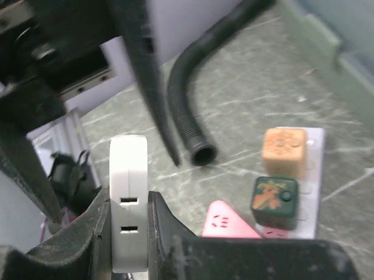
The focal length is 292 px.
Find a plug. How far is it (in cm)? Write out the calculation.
Location: (129, 191)
Edges: (127, 135), (130, 272)
Span in pixels = √((130 - 127)² + (272 - 135)²) = 137 px
Actual span ≈ 5.9 cm
Distance = focal length · actual span / span in pixels = 292 · 5.9 / 137 = 12.6 cm
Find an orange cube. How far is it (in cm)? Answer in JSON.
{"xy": [285, 150], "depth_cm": 41.8}
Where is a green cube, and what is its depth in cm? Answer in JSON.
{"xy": [274, 194], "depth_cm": 39.4}
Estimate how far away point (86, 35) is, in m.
0.174
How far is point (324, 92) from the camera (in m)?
0.538
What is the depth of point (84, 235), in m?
0.086
